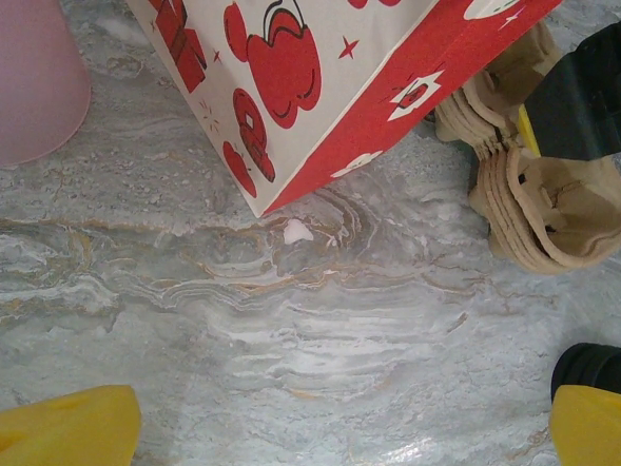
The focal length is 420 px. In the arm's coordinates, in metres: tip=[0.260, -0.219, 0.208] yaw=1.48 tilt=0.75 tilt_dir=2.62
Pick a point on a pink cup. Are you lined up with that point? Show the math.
Pink cup: at (33, 79)
Spot straight below the gripper: (238, 367)
Offset right in the picture ≈ -0.112 m
Offset up in the picture ≈ 0.138 m
Picture right, in the arm's axes = (cos(yaw), sin(yaw)) = (cos(1.48), sin(1.48)) = (0.091, 0.996)
Picture up, in the arm's axes = (-sin(yaw), cos(yaw)) = (-0.996, 0.091)
Move = offset right · picture right + offset up · picture up = -0.112 · (0.091, 0.996) + 0.138 · (-0.996, 0.091) = (-0.148, -0.099) m
New position = tip + move = (0.260, -0.219) + (-0.148, -0.099) = (0.112, -0.318) m
Distance to move = √((-0.148)² + (-0.099)²) = 0.178 m
Lined up (within 0.02 m)? 0.178 ≥ 0.02, so no
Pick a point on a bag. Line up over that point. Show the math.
Bag: at (312, 95)
Spot straight below the gripper: (238, 367)
Offset right in the picture ≈ 0.004 m
Offset up in the picture ≈ 0.108 m
Picture right, in the arm's axes = (cos(yaw), sin(yaw)) = (cos(1.48), sin(1.48)) = (0.091, 0.996)
Picture up, in the arm's axes = (-sin(yaw), cos(yaw)) = (-0.996, 0.091)
Move = offset right · picture right + offset up · picture up = 0.004 · (0.091, 0.996) + 0.108 · (-0.996, 0.091) = (-0.107, 0.014) m
New position = tip + move = (0.260, -0.219) + (-0.107, 0.014) = (0.153, -0.205) m
Distance to move = √((-0.107)² + 0.014²) = 0.108 m
Already lined up (within 0.02 m)? 0.108 ≥ 0.02, so no
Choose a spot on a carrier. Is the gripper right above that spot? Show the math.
Carrier: at (555, 211)
Spot straight below the gripper: (238, 367)
Offset right in the picture ≈ 0.249 m
Offset up in the picture ≈ 0.122 m
Picture right, in the arm's axes = (cos(yaw), sin(yaw)) = (cos(1.48), sin(1.48)) = (0.091, 0.996)
Picture up, in the arm's axes = (-sin(yaw), cos(yaw)) = (-0.996, 0.091)
Move = offset right · picture right + offset up · picture up = 0.249 · (0.091, 0.996) + 0.122 · (-0.996, 0.091) = (-0.099, 0.259) m
New position = tip + move = (0.260, -0.219) + (-0.099, 0.259) = (0.161, 0.040) m
Distance to move = √((-0.099)² + 0.259²) = 0.277 m
Lined up (within 0.02 m)? 0.277 ≥ 0.02, so no
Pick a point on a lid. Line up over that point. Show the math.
Lid: at (607, 369)
Spot straight below the gripper: (238, 367)
Offset right in the picture ≈ 0.285 m
Offset up in the picture ≈ -0.007 m
Picture right, in the arm's axes = (cos(yaw), sin(yaw)) = (cos(1.48), sin(1.48)) = (0.091, 0.996)
Picture up, in the arm's axes = (-sin(yaw), cos(yaw)) = (-0.996, 0.091)
Move = offset right · picture right + offset up · picture up = 0.285 · (0.091, 0.996) + (-0.007) · (-0.996, 0.091) = (0.033, 0.283) m
New position = tip + move = (0.260, -0.219) + (0.033, 0.283) = (0.293, 0.064) m
Distance to move = √(0.033² + 0.283²) = 0.285 m
Already lined up (within 0.02 m)? 0.285 ≥ 0.02, so no
